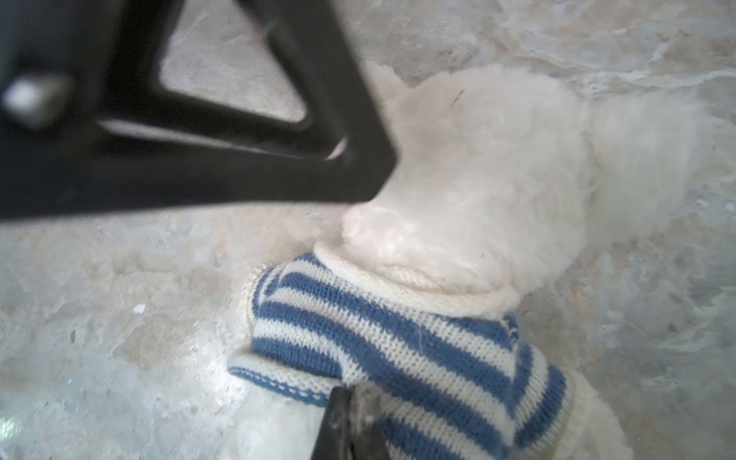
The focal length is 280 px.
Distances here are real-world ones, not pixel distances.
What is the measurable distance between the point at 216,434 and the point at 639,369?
267mm

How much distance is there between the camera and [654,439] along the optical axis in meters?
0.175

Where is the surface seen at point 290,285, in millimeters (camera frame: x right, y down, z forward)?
(-33, 22, 117)

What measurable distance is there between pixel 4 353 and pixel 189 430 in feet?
0.546

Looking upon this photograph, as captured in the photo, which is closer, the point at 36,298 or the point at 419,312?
the point at 419,312

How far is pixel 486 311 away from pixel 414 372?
0.033 meters

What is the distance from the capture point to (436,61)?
0.251 meters

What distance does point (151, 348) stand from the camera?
0.627ft

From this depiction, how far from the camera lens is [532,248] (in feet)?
0.365

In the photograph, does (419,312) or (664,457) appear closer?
(419,312)

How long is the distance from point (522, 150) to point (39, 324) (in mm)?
339

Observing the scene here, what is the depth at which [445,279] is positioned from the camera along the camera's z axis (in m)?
0.108

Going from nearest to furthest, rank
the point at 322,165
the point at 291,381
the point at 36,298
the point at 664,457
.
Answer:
the point at 322,165 < the point at 291,381 < the point at 664,457 < the point at 36,298

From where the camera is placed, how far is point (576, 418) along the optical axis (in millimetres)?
116

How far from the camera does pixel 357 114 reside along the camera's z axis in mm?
62

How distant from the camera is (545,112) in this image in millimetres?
120

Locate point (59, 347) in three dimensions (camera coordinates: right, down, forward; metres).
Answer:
(-0.234, 0.083, 0.192)

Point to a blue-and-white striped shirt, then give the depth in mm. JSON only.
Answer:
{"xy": [390, 353], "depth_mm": 98}
